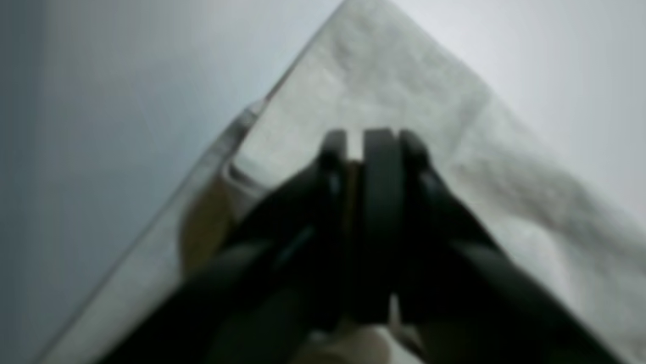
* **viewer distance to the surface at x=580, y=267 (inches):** 7
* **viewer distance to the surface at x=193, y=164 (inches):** 6
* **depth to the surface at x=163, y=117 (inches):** 6
